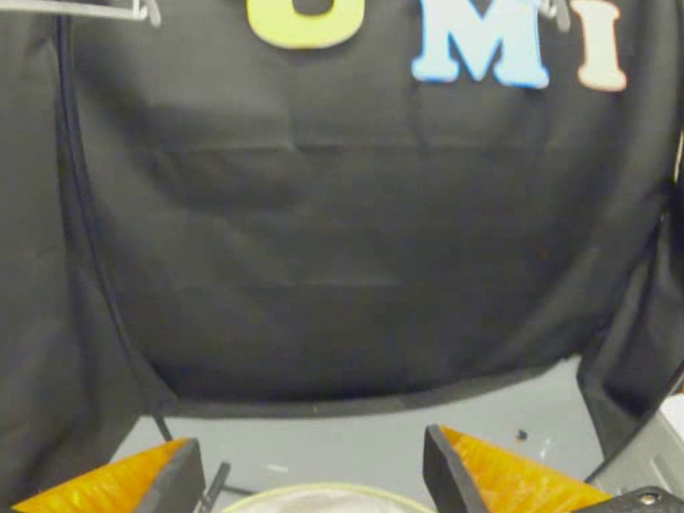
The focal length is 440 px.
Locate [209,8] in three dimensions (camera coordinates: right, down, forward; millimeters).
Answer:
(-297, -652, 808)

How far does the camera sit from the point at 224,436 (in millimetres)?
1194

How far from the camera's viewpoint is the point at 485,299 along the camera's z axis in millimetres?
1166

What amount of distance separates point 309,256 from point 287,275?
0.081m

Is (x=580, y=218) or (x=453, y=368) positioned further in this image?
(x=453, y=368)

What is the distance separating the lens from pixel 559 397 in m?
1.244

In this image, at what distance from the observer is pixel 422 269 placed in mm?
1096

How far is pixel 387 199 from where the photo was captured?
100.7 centimetres

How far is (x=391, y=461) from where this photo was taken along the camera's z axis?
3.592 ft

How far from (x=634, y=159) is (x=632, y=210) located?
17.8 cm

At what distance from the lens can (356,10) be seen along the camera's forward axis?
0.842 m

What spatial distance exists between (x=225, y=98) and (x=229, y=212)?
304 millimetres

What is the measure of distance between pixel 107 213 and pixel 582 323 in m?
1.504

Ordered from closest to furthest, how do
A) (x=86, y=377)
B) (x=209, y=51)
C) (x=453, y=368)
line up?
(x=209, y=51), (x=86, y=377), (x=453, y=368)

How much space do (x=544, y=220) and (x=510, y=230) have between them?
106mm

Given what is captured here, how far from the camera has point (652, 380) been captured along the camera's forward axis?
3.559 ft

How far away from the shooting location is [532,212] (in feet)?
3.442

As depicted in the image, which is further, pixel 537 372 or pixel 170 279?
pixel 537 372

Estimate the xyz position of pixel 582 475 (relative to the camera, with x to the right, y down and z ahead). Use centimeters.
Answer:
(70.7, 72.3, 94.6)

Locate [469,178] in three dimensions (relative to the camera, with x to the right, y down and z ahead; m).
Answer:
(0.311, -0.211, 0.995)

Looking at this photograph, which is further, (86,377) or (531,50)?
(86,377)

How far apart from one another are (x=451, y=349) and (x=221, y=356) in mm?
687

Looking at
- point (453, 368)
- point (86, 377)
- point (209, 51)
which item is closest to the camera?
point (209, 51)
